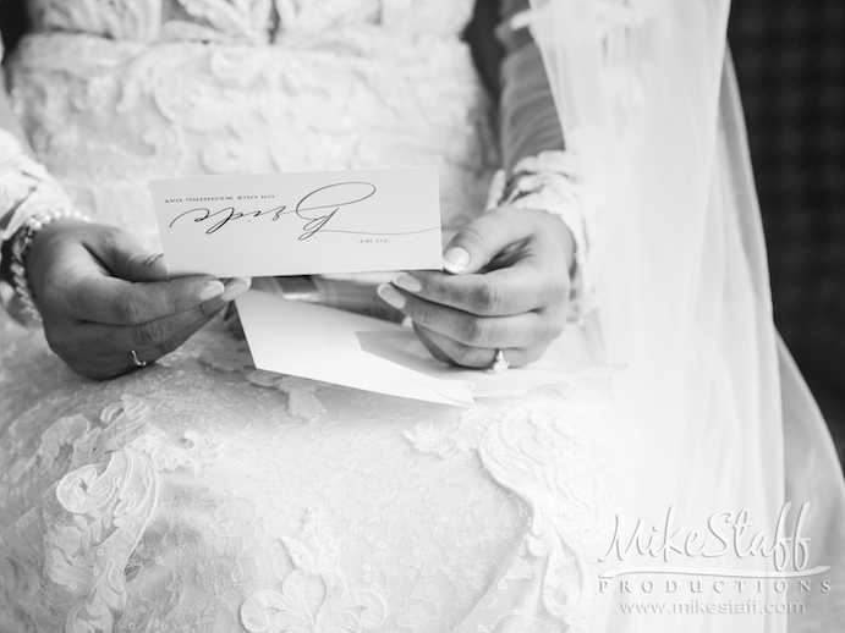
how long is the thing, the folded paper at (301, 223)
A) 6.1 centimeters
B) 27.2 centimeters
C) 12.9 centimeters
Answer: C
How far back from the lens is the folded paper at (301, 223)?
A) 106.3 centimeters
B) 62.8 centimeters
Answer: B
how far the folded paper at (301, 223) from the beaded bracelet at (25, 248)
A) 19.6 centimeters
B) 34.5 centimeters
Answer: A
